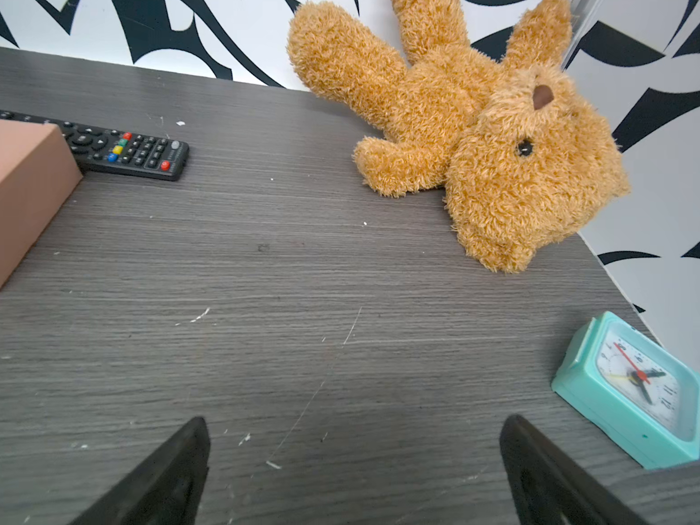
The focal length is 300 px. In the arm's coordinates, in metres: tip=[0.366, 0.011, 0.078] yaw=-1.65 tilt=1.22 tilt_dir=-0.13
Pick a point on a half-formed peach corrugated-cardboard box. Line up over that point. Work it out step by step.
Half-formed peach corrugated-cardboard box: pixel (14, 174)
Spot straight below the gripper: (336, 475)
Error right in the image ≈ -0.199 m
Error up in the image ≈ 0.130 m
Image right, in the arm's axes = (cos(yaw), sin(yaw)) = (cos(-1.65), sin(-1.65)) = (-0.079, -0.997)
Image up, in the arm's axes = (-sin(yaw), cos(yaw)) = (0.997, -0.079)
Move = error right × image right + error up × image up = -0.199 × (-0.079, -0.997) + 0.130 × (0.997, -0.079) = (0.145, 0.188) m
New position = tip + move = (0.366, 0.011) + (0.145, 0.188) = (0.511, 0.199) m
Length of the move = √(0.145² + 0.188²) = 0.237 m
Lined up before the move (within 0.02 m)? 0.237 ≥ 0.02, so no
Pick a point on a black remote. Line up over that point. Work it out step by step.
Black remote: pixel (106, 150)
Spot straight below the gripper: (336, 475)
Error right in the image ≈ -0.192 m
Error up in the image ≈ 0.196 m
Image right, in the arm's axes = (cos(yaw), sin(yaw)) = (cos(-1.65), sin(-1.65)) = (-0.079, -0.997)
Image up, in the arm's axes = (-sin(yaw), cos(yaw)) = (0.997, -0.079)
Move = error right × image right + error up × image up = -0.192 × (-0.079, -0.997) + 0.196 × (0.997, -0.079) = (0.211, 0.176) m
New position = tip + move = (0.366, 0.011) + (0.211, 0.176) = (0.577, 0.187) m
Length of the move = √(0.211² + 0.176²) = 0.275 m
Lined up before the move (within 0.02 m)? 0.275 ≥ 0.02, so no
